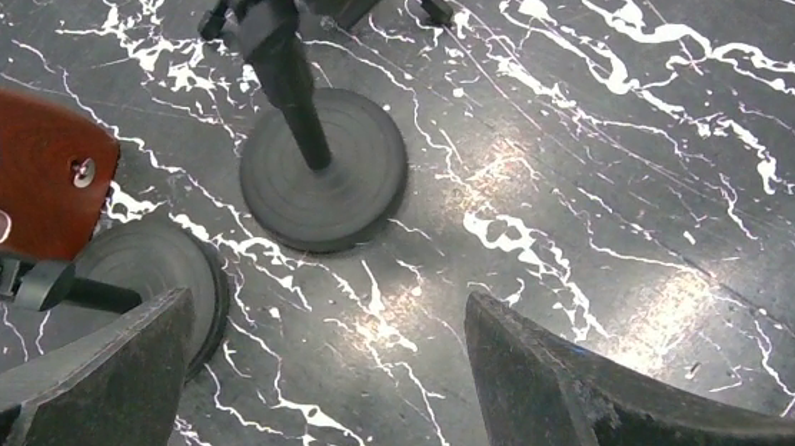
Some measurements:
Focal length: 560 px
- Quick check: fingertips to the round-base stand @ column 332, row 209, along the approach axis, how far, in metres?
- 0.161 metres
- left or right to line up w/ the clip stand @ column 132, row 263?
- left
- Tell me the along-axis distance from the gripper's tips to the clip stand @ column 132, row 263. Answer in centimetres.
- 13.8 centimetres
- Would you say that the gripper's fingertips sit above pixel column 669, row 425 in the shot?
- yes
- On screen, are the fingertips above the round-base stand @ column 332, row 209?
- no
